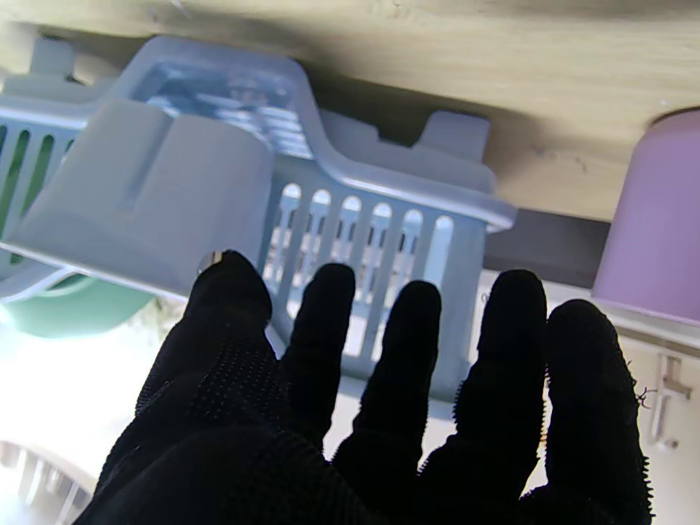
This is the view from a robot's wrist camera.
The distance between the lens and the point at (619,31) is 15.4 cm.
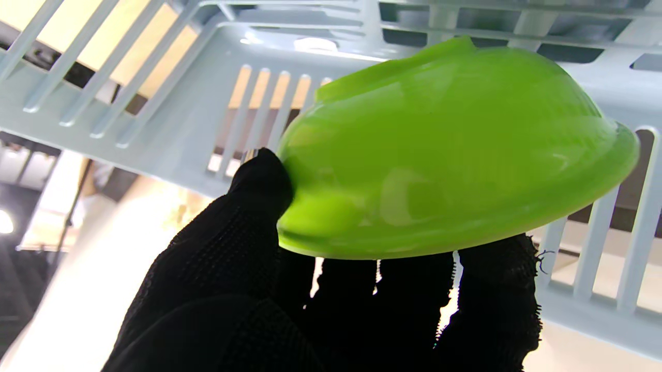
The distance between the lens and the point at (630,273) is 15.0 cm.
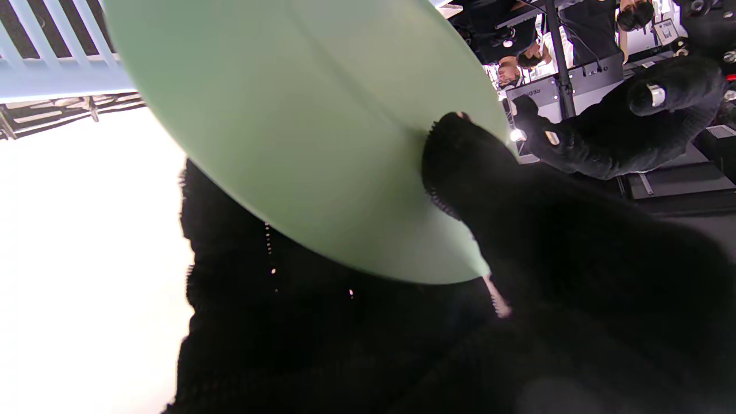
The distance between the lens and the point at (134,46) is 7.2 cm.
